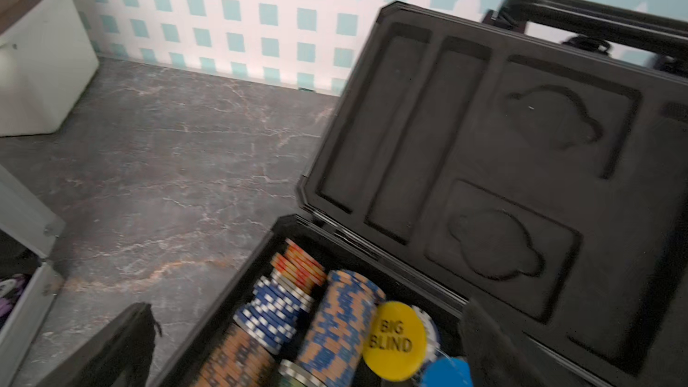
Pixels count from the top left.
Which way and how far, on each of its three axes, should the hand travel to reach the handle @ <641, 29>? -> 22.2 cm right, 6.2 cm up and 15.6 cm forward
